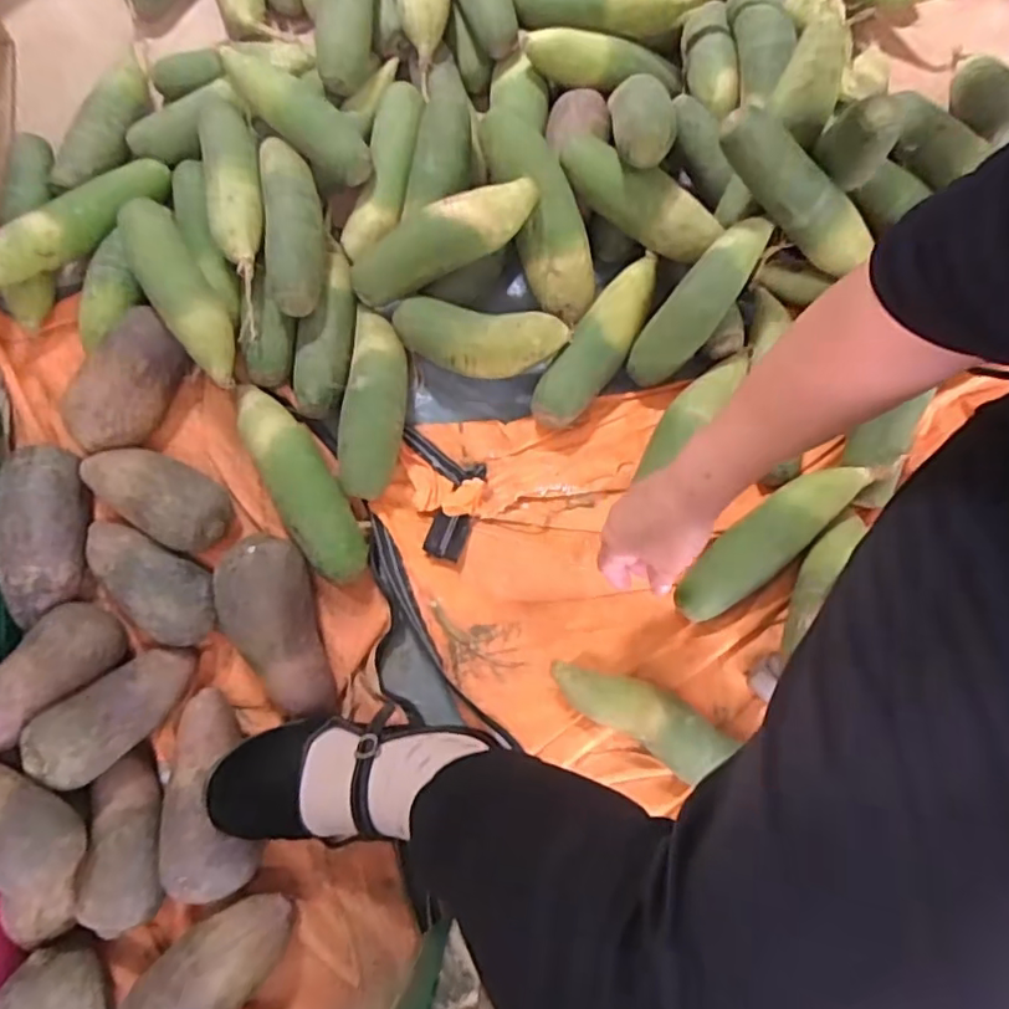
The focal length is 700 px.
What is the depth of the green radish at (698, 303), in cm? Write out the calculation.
Edge pixels: (766, 219), (635, 384)
True span ≈ 19.8 cm
Apparent span = √((766 − 635)² + (384 − 219)²) = 211 px
Distance from the camera = focal length × true span / apparent span = 700 × 19.8 / 211 = 65.7 cm
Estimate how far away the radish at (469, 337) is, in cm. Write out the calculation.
Edge pixels: (391, 318), (568, 341)
True span ≈ 17.1 cm
Apparent span = √((568 − 391)² + (341 − 318)²) = 178 px
Distance from the camera = focal length × true span / apparent span = 700 × 17.1 / 178 = 67.2 cm
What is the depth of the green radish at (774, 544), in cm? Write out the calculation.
Edge pixels: (686, 618), (859, 467)
True span ≈ 20.7 cm
Apparent span = √((859 − 686)² + (618 − 467)²) = 230 px
Distance from the camera = focal length × true span / apparent span = 700 × 20.7 / 230 = 63.0 cm
